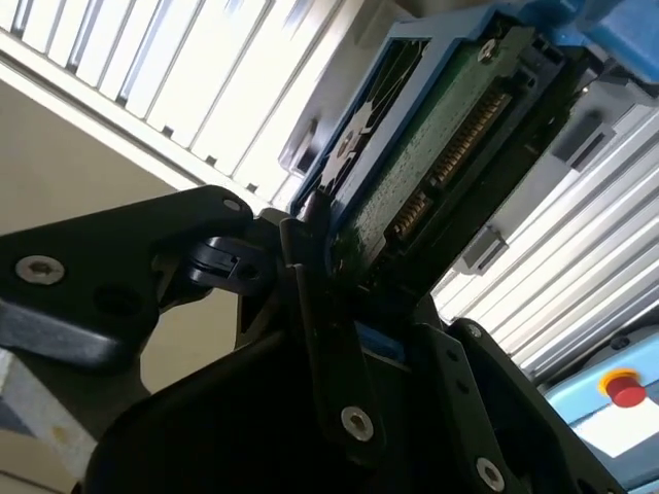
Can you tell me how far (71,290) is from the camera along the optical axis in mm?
67

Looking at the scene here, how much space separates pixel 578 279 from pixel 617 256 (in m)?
0.038

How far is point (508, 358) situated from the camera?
11.1 centimetres

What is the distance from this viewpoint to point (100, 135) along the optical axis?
13.03 inches

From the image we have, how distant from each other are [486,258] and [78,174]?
14.09 inches

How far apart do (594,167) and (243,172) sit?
287mm

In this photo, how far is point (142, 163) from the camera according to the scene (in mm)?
341

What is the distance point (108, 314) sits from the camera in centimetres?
6.7

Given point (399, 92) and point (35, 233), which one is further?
point (399, 92)

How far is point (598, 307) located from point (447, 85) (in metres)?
0.382

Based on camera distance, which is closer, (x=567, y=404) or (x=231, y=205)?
(x=231, y=205)

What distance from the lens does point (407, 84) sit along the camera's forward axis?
0.430 feet

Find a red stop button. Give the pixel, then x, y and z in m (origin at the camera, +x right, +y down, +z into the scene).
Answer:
[623, 389], at (0.270, 0.133, 0.368)

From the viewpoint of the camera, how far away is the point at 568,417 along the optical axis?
41.0cm

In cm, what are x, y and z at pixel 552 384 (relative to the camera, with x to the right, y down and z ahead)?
(24.2, 15.1, 43.6)

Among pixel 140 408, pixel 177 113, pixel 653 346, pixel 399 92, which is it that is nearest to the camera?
pixel 140 408

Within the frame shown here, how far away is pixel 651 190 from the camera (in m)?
0.335

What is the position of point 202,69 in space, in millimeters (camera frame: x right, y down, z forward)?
(-94, -131, 303)
